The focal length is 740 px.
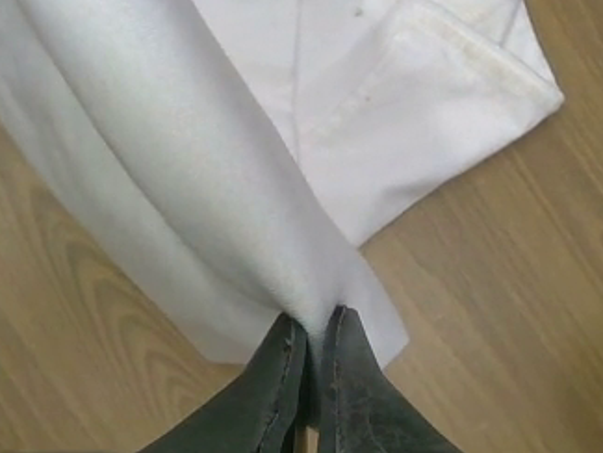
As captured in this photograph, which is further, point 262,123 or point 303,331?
point 262,123

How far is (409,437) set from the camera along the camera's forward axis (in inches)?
3.23

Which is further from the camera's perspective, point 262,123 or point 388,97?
point 388,97

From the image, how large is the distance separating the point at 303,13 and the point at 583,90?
0.465ft

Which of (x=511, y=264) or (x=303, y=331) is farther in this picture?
(x=511, y=264)

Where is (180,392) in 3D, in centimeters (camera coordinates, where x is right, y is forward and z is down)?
(-5.5, 34.3, 7.7)

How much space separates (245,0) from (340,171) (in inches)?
3.58

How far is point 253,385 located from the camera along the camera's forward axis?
0.102m

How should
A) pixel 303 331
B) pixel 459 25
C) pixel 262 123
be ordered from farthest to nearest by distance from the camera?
pixel 459 25
pixel 262 123
pixel 303 331

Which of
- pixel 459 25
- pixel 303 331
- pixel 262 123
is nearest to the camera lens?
pixel 303 331

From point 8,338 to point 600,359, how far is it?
0.281m

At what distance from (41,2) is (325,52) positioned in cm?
21.7

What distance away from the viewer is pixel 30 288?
34.0 cm

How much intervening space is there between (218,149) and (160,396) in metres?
0.225

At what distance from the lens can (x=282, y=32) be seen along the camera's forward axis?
346 millimetres

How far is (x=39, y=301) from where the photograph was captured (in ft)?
1.117

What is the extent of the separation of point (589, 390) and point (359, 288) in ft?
0.785

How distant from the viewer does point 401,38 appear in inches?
13.70

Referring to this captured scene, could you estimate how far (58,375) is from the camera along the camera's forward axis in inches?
13.41

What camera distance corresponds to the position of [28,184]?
340 millimetres

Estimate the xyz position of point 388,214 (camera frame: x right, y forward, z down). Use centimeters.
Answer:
(4.2, 34.8, -0.6)

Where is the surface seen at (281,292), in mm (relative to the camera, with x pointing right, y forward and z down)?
(-4, 145, 13)

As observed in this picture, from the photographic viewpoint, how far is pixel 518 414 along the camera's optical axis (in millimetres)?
350
